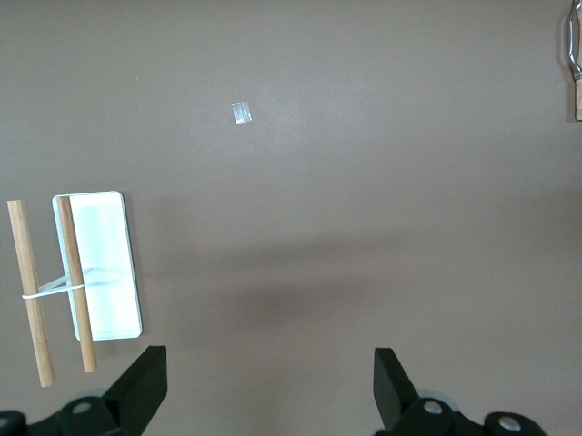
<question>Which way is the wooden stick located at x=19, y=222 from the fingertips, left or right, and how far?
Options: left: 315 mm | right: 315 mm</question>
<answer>left: 315 mm</answer>
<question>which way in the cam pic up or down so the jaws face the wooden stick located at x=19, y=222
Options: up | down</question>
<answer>up</answer>
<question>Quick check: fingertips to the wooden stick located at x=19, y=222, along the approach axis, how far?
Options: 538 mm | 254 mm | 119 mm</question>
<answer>254 mm</answer>
